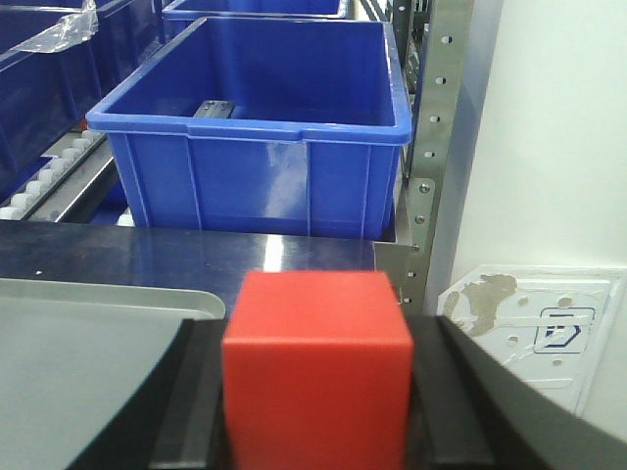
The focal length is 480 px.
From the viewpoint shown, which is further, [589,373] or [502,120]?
[589,373]

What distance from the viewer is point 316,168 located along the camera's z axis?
539 millimetres

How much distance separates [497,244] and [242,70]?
556mm

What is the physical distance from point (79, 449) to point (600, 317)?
2.781ft

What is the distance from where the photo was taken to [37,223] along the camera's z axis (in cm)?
58.2

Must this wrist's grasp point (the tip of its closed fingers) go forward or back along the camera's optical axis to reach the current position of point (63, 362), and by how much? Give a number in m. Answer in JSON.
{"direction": "forward", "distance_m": 0.261}

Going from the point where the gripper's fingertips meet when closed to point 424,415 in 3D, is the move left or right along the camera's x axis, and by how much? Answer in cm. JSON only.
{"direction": "right", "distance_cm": 1.8}

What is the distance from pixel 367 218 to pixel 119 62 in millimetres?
741

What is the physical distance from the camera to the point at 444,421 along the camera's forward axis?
0.078 m

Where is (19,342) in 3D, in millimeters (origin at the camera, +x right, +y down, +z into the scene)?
(-240, 101, 400)

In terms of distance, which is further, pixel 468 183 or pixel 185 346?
pixel 468 183

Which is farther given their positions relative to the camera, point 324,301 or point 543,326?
point 543,326

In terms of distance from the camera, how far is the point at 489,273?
2.701ft

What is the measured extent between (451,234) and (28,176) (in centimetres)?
69.2

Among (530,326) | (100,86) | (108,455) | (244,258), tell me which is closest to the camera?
(108,455)

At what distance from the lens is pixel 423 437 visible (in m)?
0.075

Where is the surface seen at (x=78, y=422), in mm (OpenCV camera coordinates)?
(-160, 139, 334)

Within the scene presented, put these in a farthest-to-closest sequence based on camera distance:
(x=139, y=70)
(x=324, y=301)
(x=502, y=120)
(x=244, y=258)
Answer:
(x=502, y=120) > (x=139, y=70) > (x=244, y=258) > (x=324, y=301)

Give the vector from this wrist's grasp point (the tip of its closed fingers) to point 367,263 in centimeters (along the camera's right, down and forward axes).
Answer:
(5.9, 1.9, 40.8)

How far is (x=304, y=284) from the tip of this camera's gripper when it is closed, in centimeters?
2.7

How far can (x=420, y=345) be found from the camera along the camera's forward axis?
0.095 meters

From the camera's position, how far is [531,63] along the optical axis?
676mm

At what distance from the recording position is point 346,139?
0.508 m

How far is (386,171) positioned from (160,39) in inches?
36.97

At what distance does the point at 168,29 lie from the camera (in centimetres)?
93.3

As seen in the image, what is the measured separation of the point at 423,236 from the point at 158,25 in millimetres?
909

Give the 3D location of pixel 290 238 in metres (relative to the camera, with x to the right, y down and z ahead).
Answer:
(-0.027, 0.023, 0.573)
